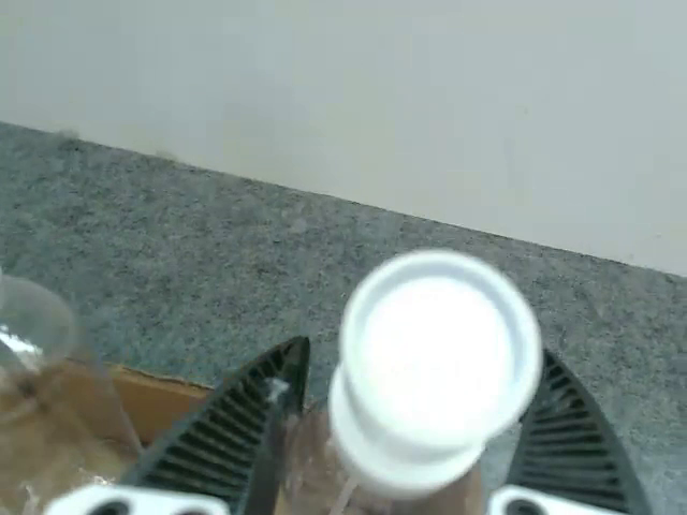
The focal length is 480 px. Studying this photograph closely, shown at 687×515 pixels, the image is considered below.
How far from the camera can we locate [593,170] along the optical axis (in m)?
0.246

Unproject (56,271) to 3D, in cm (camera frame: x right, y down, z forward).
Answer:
(-14.1, 0.6, 22.9)

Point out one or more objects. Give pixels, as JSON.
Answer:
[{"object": "capped bottle", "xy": [439, 322]}]

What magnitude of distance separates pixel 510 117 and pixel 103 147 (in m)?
0.242

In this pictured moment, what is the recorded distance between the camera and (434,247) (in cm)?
26.9

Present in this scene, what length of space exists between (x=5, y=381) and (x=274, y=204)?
19.3 centimetres

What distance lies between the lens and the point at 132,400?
15.7 centimetres

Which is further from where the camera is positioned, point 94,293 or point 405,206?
point 405,206

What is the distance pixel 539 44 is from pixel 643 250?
13.4cm

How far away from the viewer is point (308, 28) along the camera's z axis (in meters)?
0.229

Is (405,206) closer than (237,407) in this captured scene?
No

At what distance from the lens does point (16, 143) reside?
11.59 inches

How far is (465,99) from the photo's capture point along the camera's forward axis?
0.235 metres

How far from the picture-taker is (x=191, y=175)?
0.957 ft

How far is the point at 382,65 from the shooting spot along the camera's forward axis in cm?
23.3

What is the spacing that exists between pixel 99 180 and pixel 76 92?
0.182ft

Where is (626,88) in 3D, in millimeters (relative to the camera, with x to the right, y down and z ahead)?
(120, -76, 216)

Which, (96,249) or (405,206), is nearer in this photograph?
(96,249)
